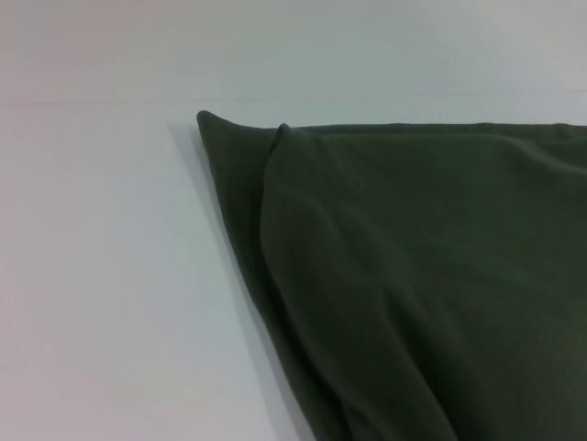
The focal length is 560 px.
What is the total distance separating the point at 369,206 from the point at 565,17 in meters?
0.45

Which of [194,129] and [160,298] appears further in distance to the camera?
[194,129]

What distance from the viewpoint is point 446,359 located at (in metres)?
0.21

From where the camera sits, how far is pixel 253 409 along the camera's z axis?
209mm

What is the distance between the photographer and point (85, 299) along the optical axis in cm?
22.4

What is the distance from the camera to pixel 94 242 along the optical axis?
24.3cm

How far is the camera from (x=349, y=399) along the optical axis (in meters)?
0.20

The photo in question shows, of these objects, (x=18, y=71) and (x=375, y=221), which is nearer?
(x=375, y=221)

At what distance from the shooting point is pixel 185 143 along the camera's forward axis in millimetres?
301

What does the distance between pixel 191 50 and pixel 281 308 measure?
0.21 meters

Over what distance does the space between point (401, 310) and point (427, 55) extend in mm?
289

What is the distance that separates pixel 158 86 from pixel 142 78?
12 mm

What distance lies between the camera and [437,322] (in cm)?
21.8

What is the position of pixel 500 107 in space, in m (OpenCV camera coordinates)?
(0.155, -0.085, 0.412)

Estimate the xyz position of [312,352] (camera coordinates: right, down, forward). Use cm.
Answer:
(0.9, 4.8, 21.1)

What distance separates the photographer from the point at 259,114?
1.100ft

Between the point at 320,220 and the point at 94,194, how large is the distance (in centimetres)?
10.7

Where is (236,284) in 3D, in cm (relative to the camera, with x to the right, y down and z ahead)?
(-2.3, 2.6, 24.5)

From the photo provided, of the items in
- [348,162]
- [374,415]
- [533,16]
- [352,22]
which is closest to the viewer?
[374,415]

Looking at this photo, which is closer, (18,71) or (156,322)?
(156,322)

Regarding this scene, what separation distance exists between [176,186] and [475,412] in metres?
0.17

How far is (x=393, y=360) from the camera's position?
0.666ft

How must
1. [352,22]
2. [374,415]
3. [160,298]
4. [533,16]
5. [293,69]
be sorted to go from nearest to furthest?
[374,415] → [160,298] → [293,69] → [352,22] → [533,16]
